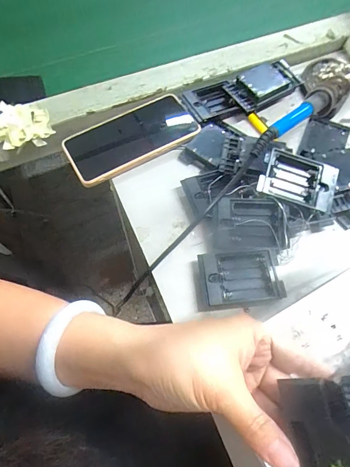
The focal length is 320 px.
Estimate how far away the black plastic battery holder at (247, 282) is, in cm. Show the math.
Endpoints: (201, 286), (282, 281)
Actual size ≈ 8.3 cm
Size in the image = √((282 - 201)² + (286 - 281)²) = 81 px
Distance = focal length · actual size / size in the image = 320 · 8.3 / 81 = 32.8 cm
